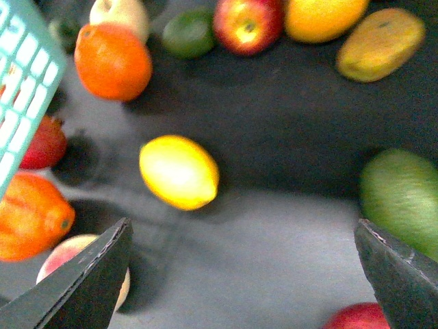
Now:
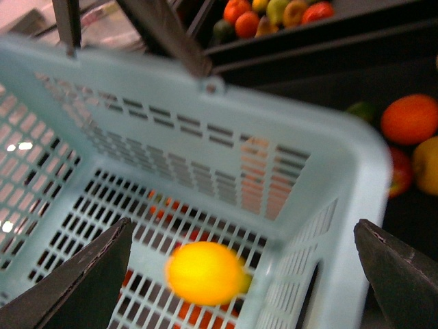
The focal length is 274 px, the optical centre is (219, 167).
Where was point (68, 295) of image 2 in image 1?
on the gripper
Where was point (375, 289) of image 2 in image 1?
on the gripper
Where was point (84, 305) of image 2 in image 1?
on the gripper
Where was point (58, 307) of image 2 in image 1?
on the gripper
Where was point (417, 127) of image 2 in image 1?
out of view
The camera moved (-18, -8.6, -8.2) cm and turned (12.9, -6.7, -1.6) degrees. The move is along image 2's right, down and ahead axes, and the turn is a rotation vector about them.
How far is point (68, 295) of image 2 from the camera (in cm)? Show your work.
In image 1: it moves with the camera, so can't triangulate
Estimated depth ≈ 6.5 cm
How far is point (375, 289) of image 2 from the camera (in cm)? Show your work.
In image 1: it moves with the camera, so can't triangulate
Estimated depth ≈ 9.0 cm
